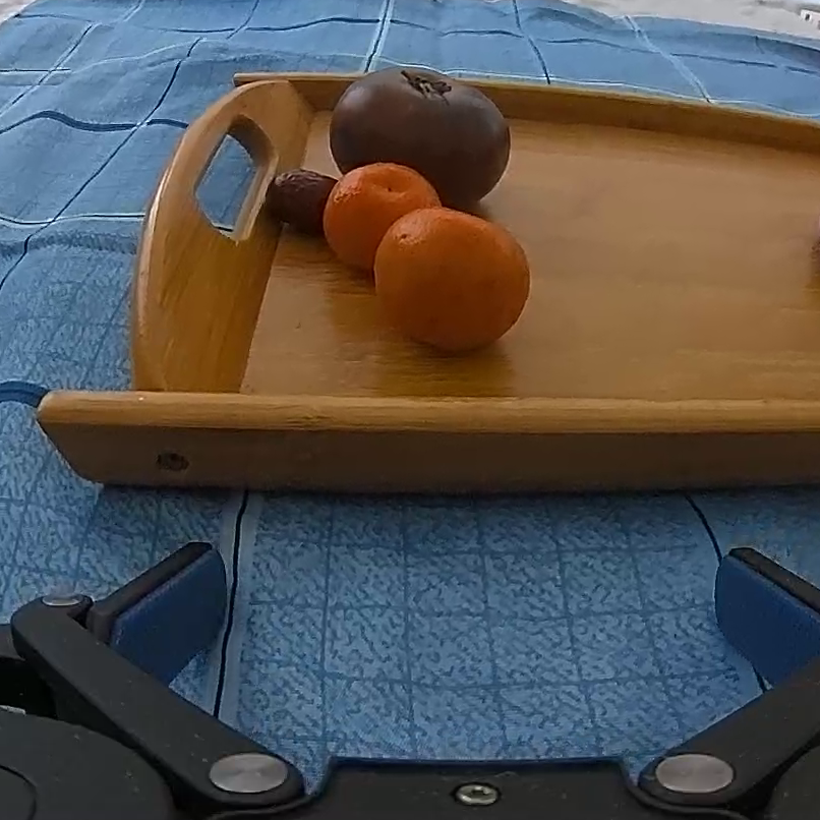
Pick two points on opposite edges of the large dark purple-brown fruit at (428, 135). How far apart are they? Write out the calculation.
Physical size ~ 6.6 cm
Edges: (335, 105), (507, 160)
Size in the image = sqrt((507 - 335)**2 + (160 - 105)**2) = 181 px
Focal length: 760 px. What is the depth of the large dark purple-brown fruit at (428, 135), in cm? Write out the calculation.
Distance from the camera = focal length * physical size / size in the image = 760 * 6.6 / 181 = 27.7 cm
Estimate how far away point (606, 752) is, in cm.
12.8
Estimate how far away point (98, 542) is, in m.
0.15
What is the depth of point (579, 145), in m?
0.35
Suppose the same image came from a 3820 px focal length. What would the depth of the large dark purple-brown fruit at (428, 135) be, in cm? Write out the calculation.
Distance from the camera = focal length * physical size / size in the image = 3820 * 6.6 / 181 = 139.3 cm
